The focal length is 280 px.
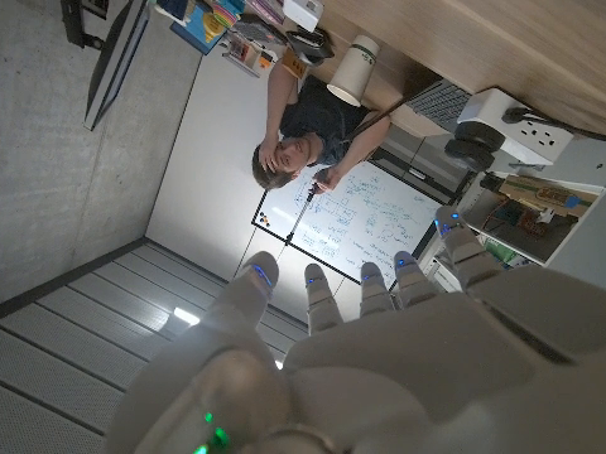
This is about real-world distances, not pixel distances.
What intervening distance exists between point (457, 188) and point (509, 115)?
5.702 feet

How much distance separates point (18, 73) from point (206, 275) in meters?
1.582

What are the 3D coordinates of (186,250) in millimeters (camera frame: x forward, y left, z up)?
(2631, 1111, -209)

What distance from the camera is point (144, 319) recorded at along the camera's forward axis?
5.410ft

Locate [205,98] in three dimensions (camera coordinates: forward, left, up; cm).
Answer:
(230.0, 79.4, 94.9)

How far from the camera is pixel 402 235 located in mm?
2072

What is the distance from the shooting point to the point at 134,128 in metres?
1.744

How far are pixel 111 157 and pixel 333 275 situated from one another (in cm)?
180.0

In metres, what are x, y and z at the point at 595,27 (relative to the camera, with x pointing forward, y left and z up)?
(0.266, -0.264, 0.165)

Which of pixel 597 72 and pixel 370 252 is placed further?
pixel 370 252

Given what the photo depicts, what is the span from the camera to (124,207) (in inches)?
80.69

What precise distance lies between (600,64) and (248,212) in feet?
7.533

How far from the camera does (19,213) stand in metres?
1.321

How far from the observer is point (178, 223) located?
8.478 feet

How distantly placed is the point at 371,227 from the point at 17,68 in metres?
1.965

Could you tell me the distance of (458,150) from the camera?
47.8 centimetres

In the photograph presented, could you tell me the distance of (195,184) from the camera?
2.475m

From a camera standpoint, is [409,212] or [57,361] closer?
[57,361]

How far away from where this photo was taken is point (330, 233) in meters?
2.157

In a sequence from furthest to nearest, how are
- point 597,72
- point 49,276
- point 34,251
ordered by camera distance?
point 49,276
point 34,251
point 597,72

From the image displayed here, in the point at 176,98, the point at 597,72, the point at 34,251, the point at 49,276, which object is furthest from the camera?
the point at 176,98

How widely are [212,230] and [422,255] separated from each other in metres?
1.765

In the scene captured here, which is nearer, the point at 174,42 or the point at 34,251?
the point at 34,251
